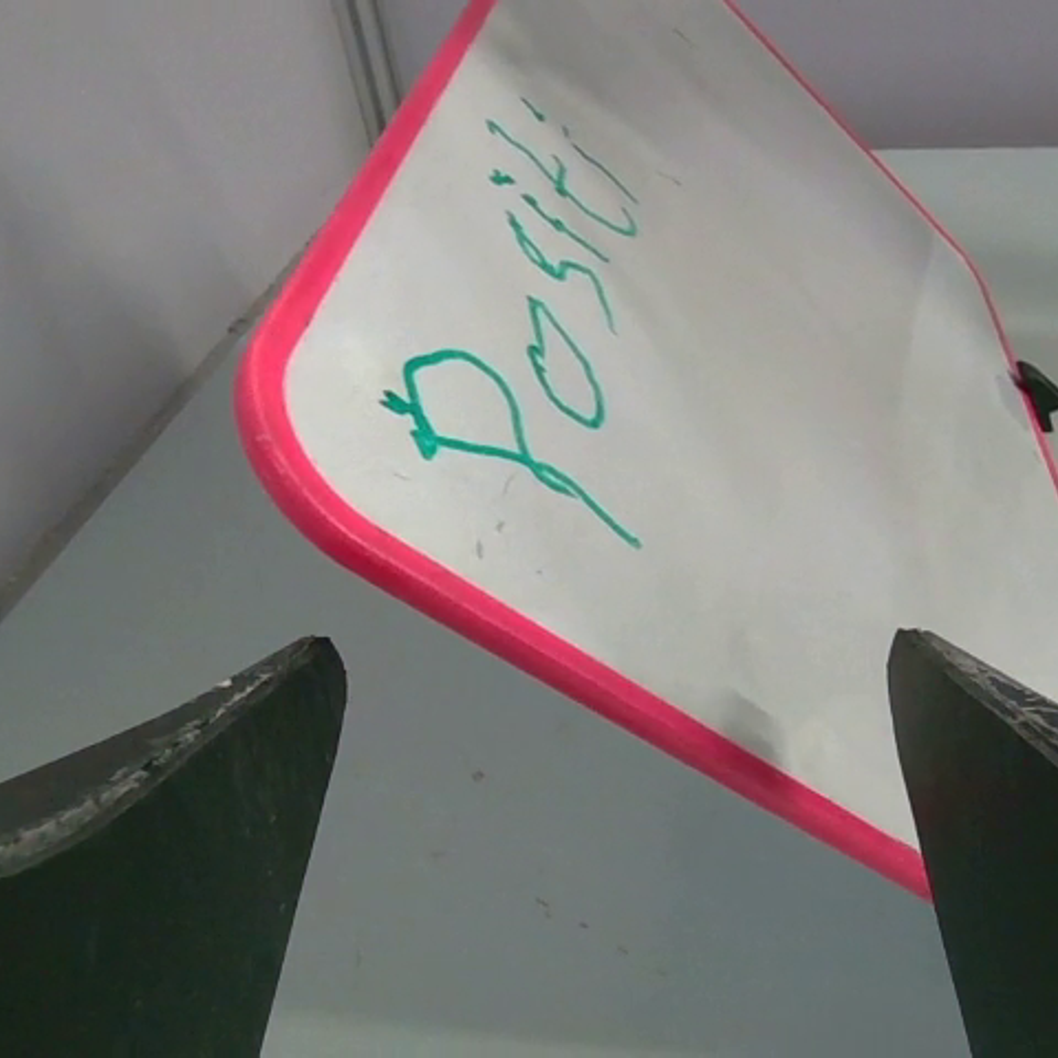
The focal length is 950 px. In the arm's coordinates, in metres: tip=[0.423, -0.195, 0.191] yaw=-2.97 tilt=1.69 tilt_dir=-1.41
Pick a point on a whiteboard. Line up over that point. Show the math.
Whiteboard: pixel (633, 406)
Going straight down, the gripper lands at: (613, 651)
Error right in the picture ~ 0.005 m
Error up in the picture ~ 0.061 m
Picture right, in the arm's axes = (cos(yaw), sin(yaw)) = (cos(-2.97), sin(-2.97)) = (-0.985, -0.171)
Picture up, in the arm's axes = (-sin(yaw), cos(yaw)) = (0.171, -0.985)
Move = error right * picture right + error up * picture up = 0.005 * (-0.985, -0.171) + 0.061 * (0.171, -0.985) = (0.006, -0.061) m
Goal = tip + move = (0.423, -0.195) + (0.006, -0.061) = (0.429, -0.256) m
Distance to move = sqrt(0.006**2 + (-0.061)**2) = 0.061 m
Lined up before the move (within 0.02 m)? 0.061 >= 0.02, so no
